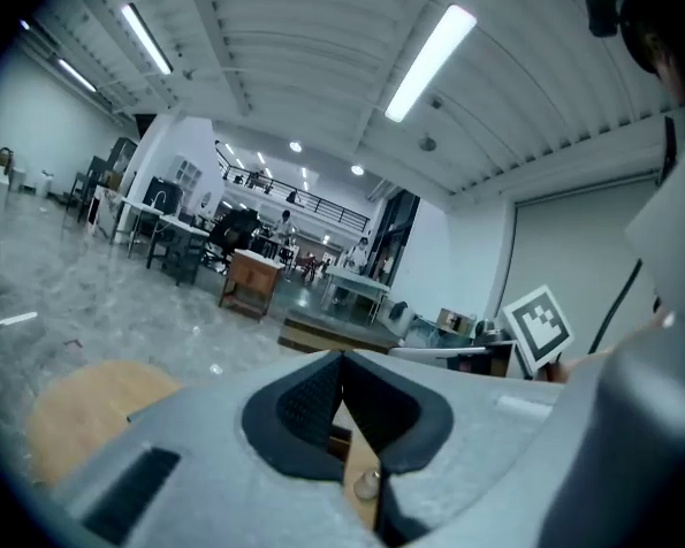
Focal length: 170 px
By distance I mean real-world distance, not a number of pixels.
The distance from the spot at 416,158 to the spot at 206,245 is 3.8 meters.
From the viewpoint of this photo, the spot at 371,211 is 5.6 meters away.
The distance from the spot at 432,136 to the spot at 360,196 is 4.0 meters.
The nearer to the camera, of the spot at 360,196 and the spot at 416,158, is the spot at 416,158.
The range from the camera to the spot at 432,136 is 1.6 meters.
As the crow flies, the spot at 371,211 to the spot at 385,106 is 4.3 meters.
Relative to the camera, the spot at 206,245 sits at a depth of 2.7 meters.
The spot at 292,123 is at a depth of 2.1 meters.
